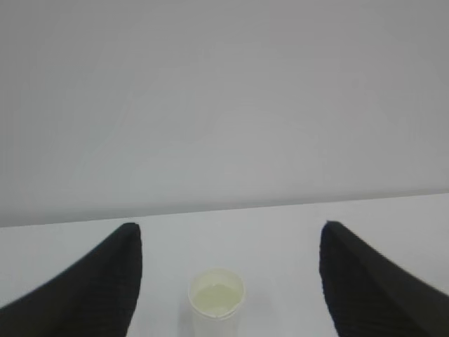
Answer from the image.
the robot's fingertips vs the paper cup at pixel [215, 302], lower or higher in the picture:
higher
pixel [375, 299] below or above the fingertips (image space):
below
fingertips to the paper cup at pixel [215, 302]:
left by 1.5 cm / down by 23.4 cm / forward by 22.3 cm
